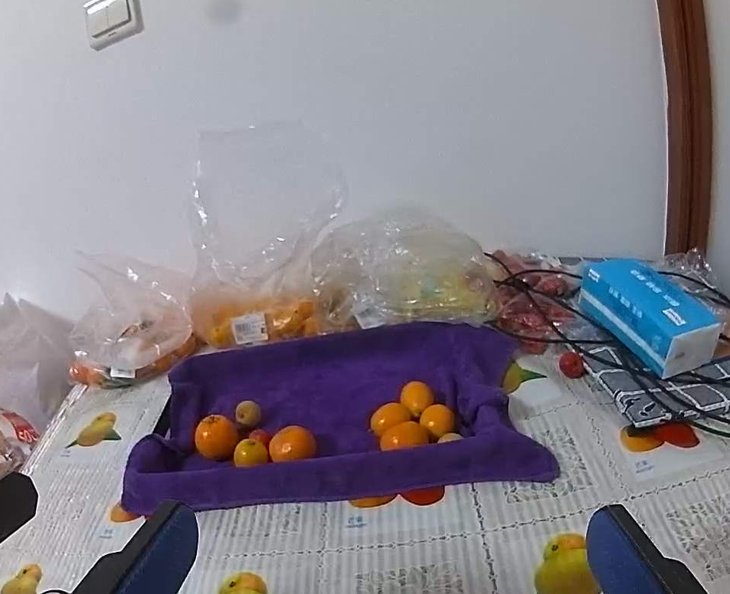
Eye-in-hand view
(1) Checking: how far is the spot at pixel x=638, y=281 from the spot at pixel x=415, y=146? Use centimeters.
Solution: 34.3 cm.
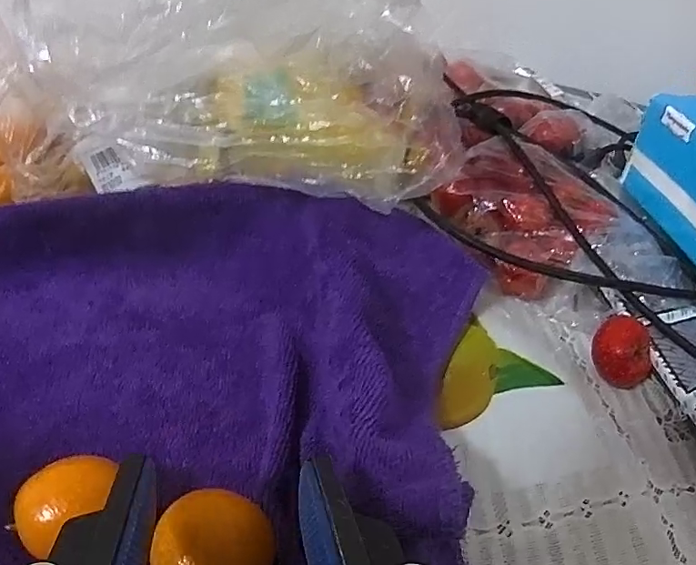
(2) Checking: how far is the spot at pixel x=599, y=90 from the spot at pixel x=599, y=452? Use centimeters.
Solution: 34.3 cm.
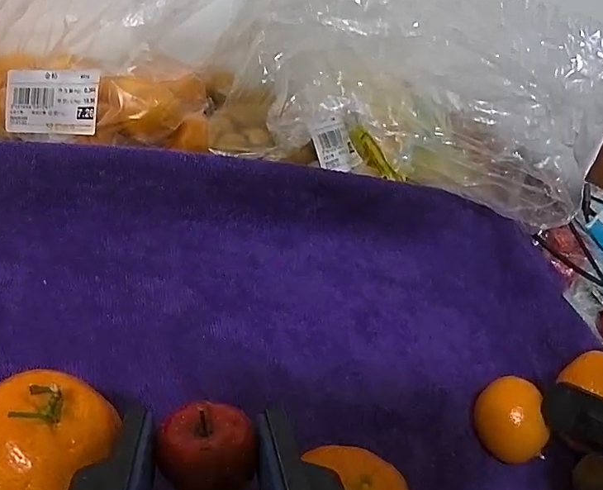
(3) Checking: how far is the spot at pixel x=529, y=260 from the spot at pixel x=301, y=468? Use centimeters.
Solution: 23.5 cm.
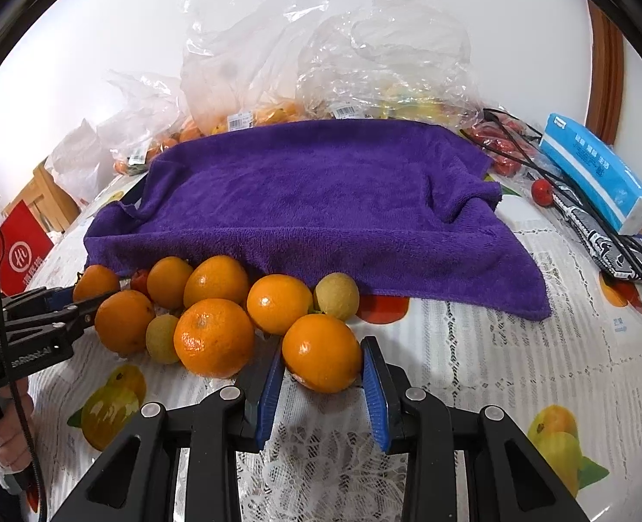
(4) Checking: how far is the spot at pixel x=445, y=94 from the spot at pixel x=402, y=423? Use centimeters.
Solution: 28.7 cm.
